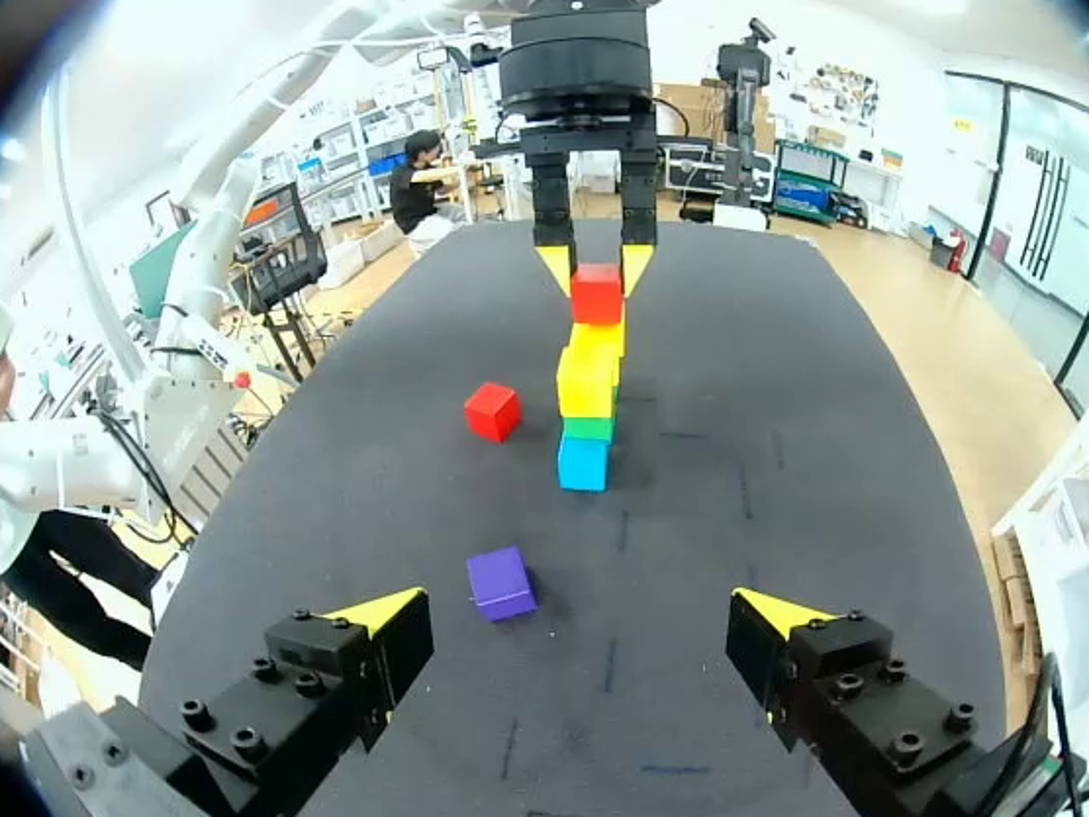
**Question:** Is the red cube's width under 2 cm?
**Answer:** No

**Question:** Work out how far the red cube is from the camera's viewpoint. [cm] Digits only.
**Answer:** 24.2

